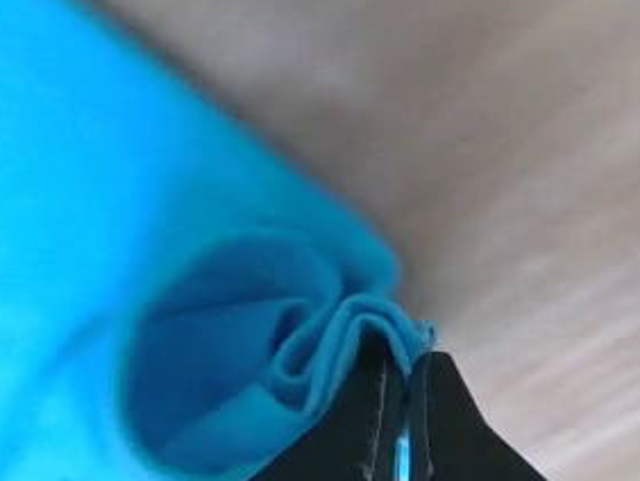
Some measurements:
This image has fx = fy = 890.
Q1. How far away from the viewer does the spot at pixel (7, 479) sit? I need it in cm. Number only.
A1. 19.9

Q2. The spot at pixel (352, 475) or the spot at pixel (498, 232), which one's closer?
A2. spot at pixel (352, 475)

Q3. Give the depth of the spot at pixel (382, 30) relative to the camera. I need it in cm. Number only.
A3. 12.2

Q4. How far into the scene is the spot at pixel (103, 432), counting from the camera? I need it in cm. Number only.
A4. 18.3

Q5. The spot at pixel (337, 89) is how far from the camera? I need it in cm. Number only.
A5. 12.9

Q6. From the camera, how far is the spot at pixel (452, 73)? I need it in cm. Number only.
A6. 12.5

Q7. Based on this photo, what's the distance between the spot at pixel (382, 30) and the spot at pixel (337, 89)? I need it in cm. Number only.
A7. 1.2

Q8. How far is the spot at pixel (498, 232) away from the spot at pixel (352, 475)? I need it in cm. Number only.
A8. 6.2

